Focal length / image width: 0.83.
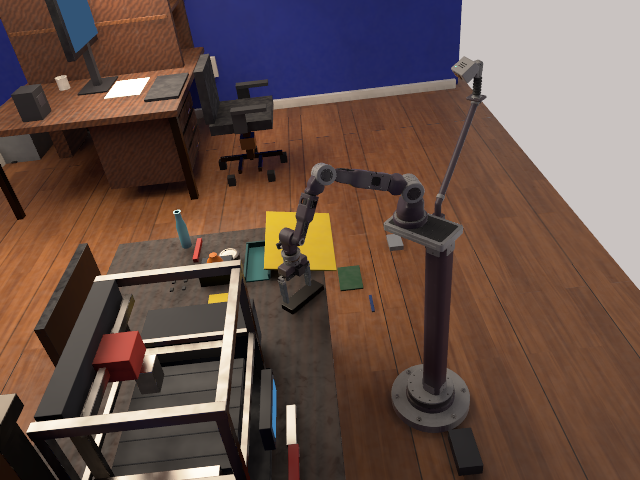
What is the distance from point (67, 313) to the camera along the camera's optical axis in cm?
277.4

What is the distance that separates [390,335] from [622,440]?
3.753 ft

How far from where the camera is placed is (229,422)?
1115mm

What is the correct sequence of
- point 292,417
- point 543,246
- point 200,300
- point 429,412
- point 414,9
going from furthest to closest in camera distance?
point 414,9, point 543,246, point 429,412, point 200,300, point 292,417

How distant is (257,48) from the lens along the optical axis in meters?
5.417

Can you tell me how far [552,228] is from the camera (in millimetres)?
3520

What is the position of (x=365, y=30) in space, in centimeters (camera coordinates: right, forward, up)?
(45.7, 537.7, 210.3)

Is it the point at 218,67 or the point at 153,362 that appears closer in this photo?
the point at 153,362

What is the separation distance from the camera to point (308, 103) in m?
5.677

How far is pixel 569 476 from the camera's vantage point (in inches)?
85.29

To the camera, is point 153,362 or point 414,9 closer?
point 153,362

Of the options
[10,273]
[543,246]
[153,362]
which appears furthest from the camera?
[10,273]

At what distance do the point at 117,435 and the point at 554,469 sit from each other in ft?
5.610

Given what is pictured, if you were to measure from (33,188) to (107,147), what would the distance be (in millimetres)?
1184

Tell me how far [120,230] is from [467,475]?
9.756ft

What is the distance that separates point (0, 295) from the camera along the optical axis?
11.554 ft

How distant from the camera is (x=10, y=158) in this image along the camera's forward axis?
204.88 inches

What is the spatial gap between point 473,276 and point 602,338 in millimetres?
763

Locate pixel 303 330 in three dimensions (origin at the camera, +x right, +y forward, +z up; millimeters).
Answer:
(-60, 1947, -329)

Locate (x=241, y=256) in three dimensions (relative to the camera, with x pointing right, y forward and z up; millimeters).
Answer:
(-345, 2354, -72)

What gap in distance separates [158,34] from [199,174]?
119.5 cm

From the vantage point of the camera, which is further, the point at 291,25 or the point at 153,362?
the point at 291,25

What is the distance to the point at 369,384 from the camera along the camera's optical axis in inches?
103.87
